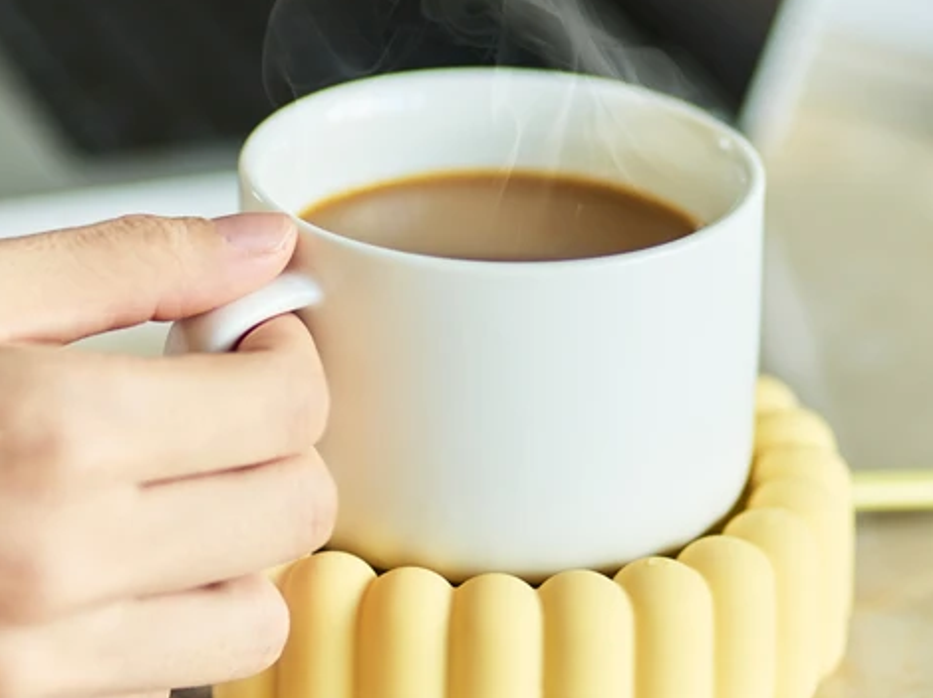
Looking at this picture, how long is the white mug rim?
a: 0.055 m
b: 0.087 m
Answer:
b: 0.087 m
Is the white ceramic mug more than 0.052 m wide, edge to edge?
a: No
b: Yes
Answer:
b: Yes
